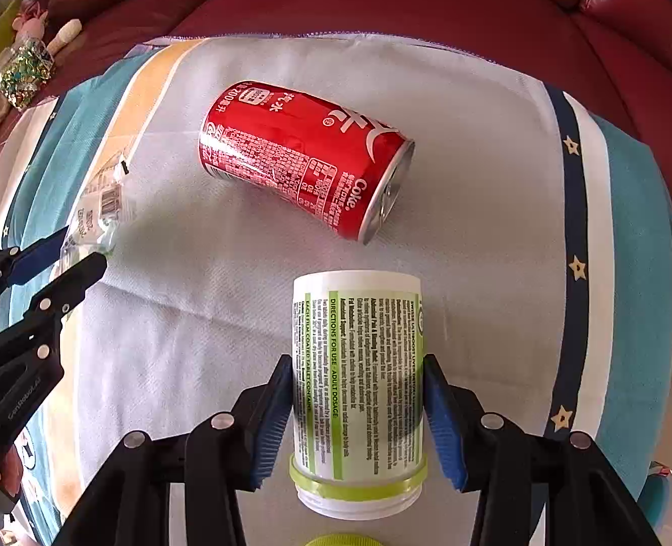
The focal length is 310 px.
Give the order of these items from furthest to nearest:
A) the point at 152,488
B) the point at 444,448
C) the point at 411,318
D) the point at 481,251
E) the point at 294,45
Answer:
1. the point at 294,45
2. the point at 481,251
3. the point at 411,318
4. the point at 444,448
5. the point at 152,488

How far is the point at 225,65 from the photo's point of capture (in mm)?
195

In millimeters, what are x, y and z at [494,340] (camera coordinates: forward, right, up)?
(141, 81, -34)

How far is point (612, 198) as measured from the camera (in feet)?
0.483

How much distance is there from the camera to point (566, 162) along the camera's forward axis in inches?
6.09

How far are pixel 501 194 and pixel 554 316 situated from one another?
0.248 feet

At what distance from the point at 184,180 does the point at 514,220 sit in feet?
0.662

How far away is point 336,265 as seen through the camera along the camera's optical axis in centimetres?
15.6

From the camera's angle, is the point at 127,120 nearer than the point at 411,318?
No

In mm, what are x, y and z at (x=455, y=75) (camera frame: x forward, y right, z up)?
(178, 82, 144)

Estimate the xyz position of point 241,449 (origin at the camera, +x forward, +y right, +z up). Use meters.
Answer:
(0.069, -0.026, -0.046)

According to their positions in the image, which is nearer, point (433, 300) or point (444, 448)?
point (444, 448)

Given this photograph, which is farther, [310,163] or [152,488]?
[310,163]

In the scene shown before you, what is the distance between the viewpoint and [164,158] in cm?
18.3

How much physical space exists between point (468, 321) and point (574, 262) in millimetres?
81

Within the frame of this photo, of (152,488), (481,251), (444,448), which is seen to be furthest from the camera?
(481,251)

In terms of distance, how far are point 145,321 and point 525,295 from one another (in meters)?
0.217

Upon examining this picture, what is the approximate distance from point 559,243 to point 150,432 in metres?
0.271

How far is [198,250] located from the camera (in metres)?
0.165

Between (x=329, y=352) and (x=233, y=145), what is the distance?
0.094 meters

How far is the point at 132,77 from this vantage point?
0.205m

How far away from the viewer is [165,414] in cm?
14.9

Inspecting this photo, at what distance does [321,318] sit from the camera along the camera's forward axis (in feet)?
0.321
